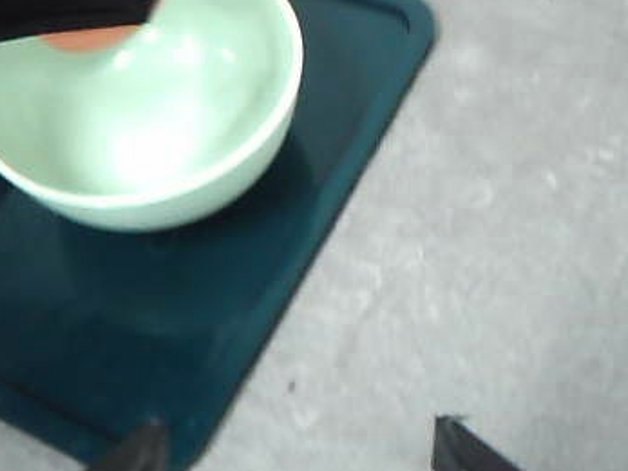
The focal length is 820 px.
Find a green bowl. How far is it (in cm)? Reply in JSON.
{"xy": [145, 133], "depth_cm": 37.4}
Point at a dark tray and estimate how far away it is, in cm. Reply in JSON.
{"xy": [76, 332], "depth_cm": 33.4}
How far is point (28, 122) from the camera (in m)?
0.345
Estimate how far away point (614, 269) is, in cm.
33.0
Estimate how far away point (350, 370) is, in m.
0.319
